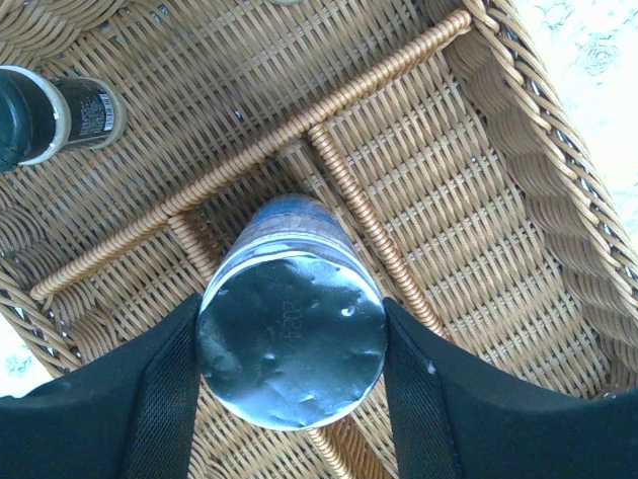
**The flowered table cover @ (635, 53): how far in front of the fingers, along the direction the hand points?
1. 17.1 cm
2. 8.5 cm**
1

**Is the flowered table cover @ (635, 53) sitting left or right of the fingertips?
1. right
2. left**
1

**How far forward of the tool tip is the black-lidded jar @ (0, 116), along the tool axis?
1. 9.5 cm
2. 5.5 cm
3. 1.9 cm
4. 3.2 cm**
2

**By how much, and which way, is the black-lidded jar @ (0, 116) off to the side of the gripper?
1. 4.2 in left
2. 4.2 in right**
1

